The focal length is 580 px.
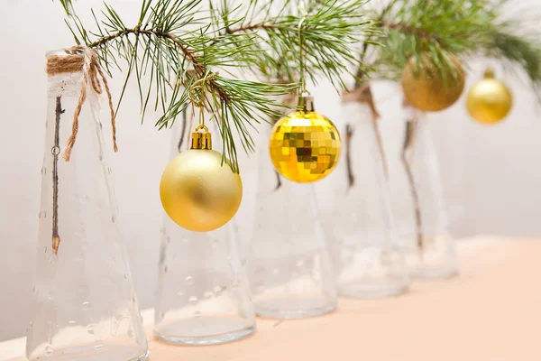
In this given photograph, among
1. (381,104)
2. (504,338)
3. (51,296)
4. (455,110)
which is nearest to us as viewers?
(51,296)

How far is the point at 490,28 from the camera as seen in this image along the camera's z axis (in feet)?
2.41

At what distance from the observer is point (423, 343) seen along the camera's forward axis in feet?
1.53

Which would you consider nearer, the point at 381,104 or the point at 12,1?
the point at 12,1

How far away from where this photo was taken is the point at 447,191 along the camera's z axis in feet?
3.92

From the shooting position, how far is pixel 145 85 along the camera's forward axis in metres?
0.59

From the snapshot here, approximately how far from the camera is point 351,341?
474mm

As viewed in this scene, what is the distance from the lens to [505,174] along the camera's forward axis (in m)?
1.25

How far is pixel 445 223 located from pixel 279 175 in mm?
286

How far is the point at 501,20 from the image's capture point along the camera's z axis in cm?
85

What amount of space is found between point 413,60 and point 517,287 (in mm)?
274

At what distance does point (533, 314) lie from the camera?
540 mm

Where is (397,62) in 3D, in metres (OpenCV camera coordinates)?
(0.14, -0.13, 0.66)

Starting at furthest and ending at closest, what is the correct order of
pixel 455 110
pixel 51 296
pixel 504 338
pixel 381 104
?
1. pixel 455 110
2. pixel 381 104
3. pixel 504 338
4. pixel 51 296

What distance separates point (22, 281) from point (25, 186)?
3.3 inches

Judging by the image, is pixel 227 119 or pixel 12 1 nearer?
pixel 227 119

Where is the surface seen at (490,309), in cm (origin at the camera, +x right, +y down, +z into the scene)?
(21, 12, 56)

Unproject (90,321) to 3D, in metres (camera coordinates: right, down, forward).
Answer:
(-0.12, 0.10, 0.40)

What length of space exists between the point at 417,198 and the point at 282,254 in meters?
0.27

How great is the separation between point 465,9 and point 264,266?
1.23 feet

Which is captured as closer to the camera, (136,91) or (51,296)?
(51,296)

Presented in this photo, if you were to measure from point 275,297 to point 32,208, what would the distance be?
0.78ft

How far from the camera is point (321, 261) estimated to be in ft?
1.86
